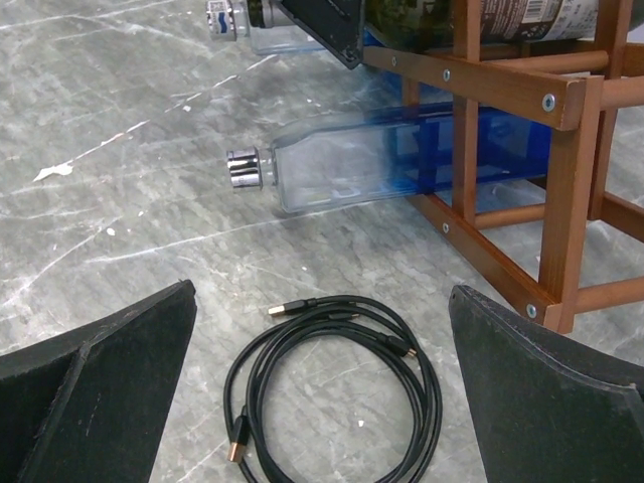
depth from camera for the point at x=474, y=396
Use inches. About 4.7 inches.
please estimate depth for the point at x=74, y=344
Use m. About 0.093 metres.
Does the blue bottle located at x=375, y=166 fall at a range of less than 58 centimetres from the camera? Yes.
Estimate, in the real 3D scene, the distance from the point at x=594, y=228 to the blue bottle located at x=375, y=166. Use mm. About 244 millimetres.
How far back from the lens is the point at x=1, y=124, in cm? About 41.9 centimetres.
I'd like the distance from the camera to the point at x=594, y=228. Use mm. About 414 millimetres.
